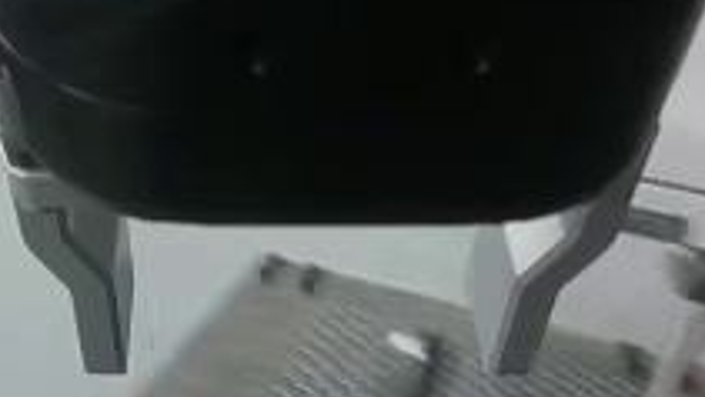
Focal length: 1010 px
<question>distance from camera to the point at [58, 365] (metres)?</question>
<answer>1.297 metres</answer>
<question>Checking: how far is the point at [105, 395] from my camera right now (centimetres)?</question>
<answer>129.6 centimetres</answer>
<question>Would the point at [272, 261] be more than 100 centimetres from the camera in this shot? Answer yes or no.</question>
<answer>No</answer>
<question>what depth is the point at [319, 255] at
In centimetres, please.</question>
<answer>119.4 centimetres</answer>
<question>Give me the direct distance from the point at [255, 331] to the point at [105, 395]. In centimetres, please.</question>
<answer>77.4 centimetres</answer>
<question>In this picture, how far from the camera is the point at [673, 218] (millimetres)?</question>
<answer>1109 millimetres</answer>
